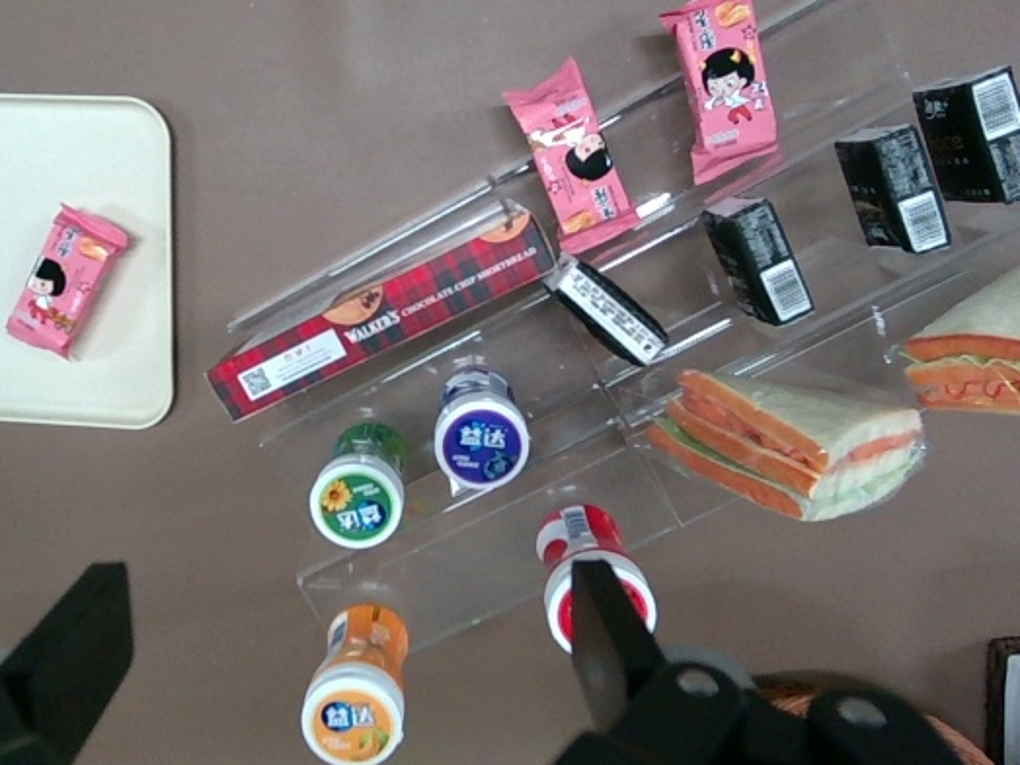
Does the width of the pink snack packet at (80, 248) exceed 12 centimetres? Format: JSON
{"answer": false}

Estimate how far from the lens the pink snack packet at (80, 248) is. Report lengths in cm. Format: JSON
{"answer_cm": 57.1}

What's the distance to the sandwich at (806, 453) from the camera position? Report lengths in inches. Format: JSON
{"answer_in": 13.4}

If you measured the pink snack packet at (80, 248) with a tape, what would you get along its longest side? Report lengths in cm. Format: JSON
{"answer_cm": 11.1}

